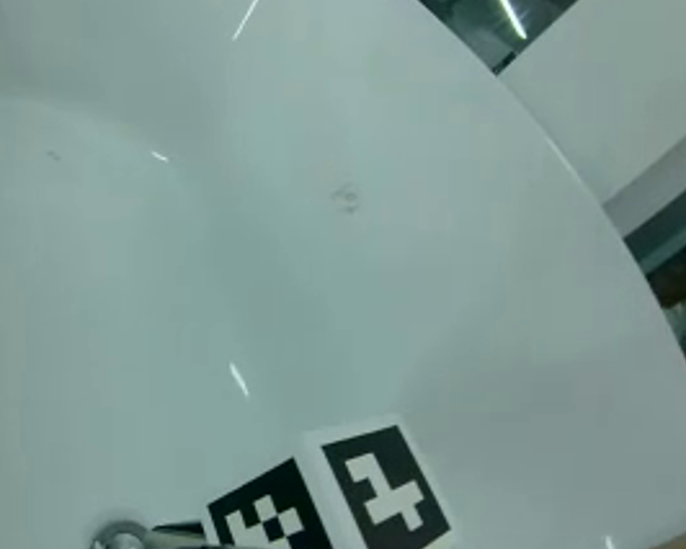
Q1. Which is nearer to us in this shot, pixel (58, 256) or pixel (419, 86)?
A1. pixel (58, 256)

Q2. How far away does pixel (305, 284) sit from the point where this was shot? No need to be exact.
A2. around 19 inches

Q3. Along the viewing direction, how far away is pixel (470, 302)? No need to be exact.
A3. around 16 inches

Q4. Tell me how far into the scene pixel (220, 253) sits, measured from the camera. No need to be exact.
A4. around 21 inches

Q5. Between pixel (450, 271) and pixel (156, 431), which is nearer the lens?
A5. pixel (156, 431)

